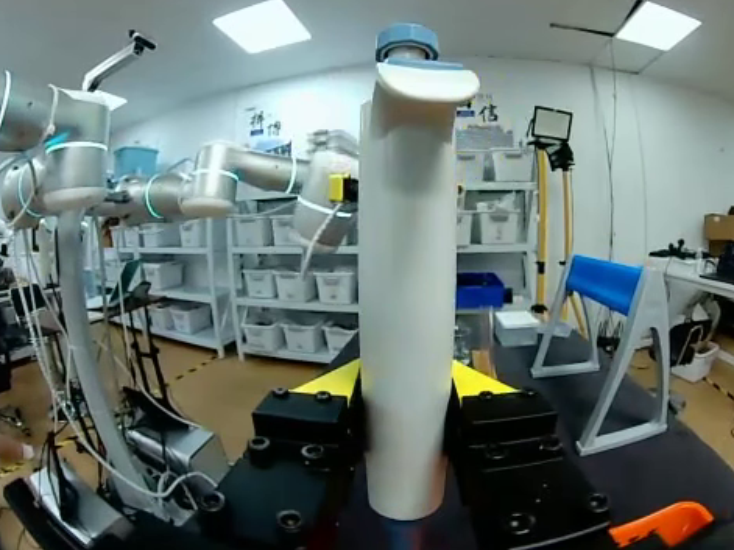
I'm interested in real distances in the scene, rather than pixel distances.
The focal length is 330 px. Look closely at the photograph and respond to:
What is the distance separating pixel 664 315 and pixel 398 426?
0.426 meters

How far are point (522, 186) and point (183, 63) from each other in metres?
3.087

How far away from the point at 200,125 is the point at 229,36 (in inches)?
55.58

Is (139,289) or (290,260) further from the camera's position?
(290,260)

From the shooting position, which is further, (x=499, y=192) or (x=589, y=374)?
(x=499, y=192)

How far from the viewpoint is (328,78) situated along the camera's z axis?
2689 mm

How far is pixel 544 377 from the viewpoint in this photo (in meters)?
0.611

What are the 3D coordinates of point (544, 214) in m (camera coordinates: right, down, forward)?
(1.112, -0.370, 1.826)

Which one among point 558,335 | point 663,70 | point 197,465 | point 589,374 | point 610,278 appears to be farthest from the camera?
point 663,70

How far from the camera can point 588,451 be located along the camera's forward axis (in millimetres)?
339

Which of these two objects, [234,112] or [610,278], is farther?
[234,112]

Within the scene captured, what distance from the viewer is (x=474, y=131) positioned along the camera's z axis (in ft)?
8.000

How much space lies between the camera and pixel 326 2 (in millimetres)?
1658

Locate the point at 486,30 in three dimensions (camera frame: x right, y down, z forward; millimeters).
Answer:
(883, -1892, 1902)

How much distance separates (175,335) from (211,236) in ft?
3.763

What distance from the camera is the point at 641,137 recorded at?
6.684 feet

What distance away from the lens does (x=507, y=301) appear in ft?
7.027

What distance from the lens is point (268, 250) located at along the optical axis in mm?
2447

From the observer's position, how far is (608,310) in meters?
2.294

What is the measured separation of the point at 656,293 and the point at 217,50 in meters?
3.156

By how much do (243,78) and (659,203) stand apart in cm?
425.7

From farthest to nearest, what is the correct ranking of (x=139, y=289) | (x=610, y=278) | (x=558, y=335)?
(x=139, y=289), (x=558, y=335), (x=610, y=278)

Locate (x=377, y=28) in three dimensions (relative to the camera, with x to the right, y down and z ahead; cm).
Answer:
(2.7, -187.9, 201.4)
